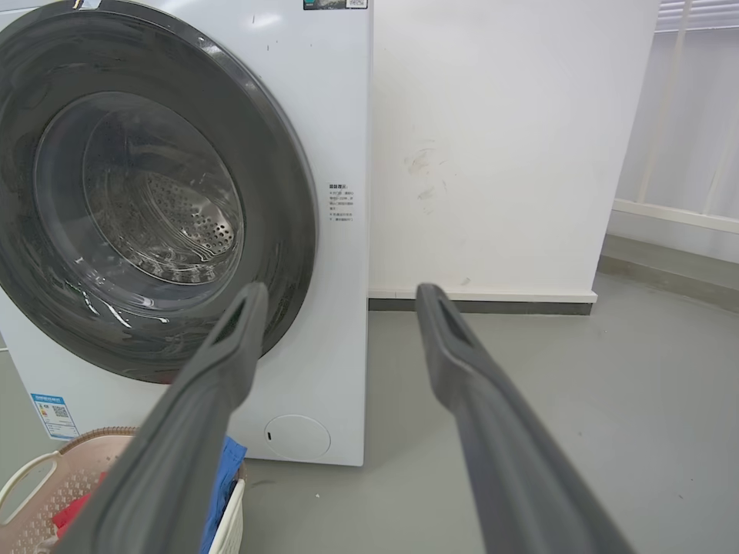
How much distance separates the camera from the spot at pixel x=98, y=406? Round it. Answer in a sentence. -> Measured from the camera, the spot at pixel x=98, y=406 is 25 inches away.
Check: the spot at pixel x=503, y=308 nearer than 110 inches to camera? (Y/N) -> Y.
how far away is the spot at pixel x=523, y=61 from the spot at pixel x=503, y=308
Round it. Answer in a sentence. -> The 3D distance between the spot at pixel x=503, y=308 and the spot at pixel x=523, y=61 comes to 26 inches.
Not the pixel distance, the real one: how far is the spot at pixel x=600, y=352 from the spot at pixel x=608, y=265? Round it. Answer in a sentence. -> Taking depth into account, the spot at pixel x=600, y=352 and the spot at pixel x=608, y=265 are 23 inches apart.
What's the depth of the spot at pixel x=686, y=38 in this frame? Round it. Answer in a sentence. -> The spot at pixel x=686, y=38 has a depth from the camera of 50 inches.
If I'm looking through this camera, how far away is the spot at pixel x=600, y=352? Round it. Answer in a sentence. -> Relative to the camera, the spot at pixel x=600, y=352 sits at a depth of 41 inches.
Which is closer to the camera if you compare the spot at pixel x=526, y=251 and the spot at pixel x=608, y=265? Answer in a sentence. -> Depth-wise, of the spot at pixel x=526, y=251 and the spot at pixel x=608, y=265, the nearer is the spot at pixel x=526, y=251.
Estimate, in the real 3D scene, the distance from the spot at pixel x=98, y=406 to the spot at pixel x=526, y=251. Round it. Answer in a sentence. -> The spot at pixel x=98, y=406 and the spot at pixel x=526, y=251 sit about 43 inches from each other.
